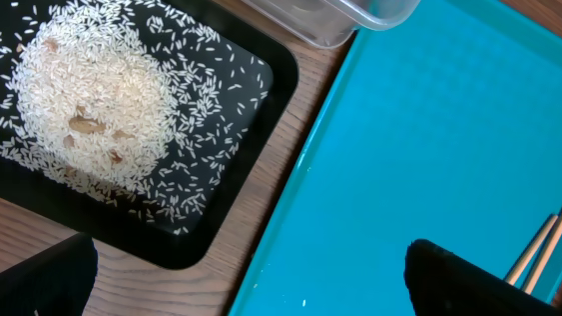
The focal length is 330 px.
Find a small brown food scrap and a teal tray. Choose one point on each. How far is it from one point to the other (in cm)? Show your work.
Small brown food scrap: at (84, 125), depth ≈ 25.2 cm
Teal tray: at (434, 162), depth ≈ 30.1 cm
Difference across the image ≈ 30.3 cm
Depth difference = 30.1 - 25.2 = 4.9 cm
Distance = sqrt(difference across the image^2 + depth difference^2) = sqrt(30.3^2 + 4.9^2) = 30.7 cm
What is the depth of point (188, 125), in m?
0.27
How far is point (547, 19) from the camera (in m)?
0.30
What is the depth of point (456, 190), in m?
0.31
